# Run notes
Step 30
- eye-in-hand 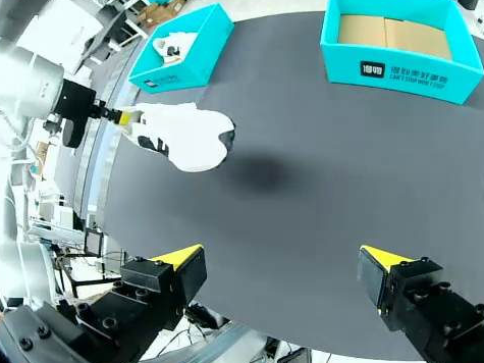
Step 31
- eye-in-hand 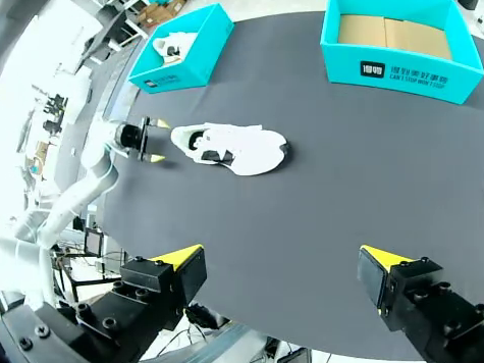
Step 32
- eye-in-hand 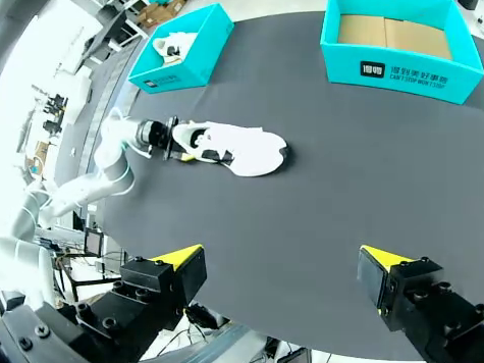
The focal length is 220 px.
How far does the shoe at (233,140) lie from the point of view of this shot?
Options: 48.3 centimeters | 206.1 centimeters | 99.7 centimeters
48.3 centimeters
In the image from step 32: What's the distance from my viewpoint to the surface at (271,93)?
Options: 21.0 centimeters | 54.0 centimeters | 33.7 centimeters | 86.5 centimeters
54.0 centimeters
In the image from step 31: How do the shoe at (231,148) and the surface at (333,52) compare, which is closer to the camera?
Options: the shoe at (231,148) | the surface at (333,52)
the surface at (333,52)
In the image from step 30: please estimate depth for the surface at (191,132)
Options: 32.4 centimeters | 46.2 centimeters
32.4 centimeters
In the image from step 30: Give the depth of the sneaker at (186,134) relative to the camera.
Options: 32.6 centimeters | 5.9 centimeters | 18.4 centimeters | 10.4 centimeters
32.6 centimeters
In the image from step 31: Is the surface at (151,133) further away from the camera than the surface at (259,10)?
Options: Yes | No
No
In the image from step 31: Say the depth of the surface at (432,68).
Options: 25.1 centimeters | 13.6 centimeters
25.1 centimeters
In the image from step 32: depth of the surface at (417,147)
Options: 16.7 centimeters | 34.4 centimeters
34.4 centimeters
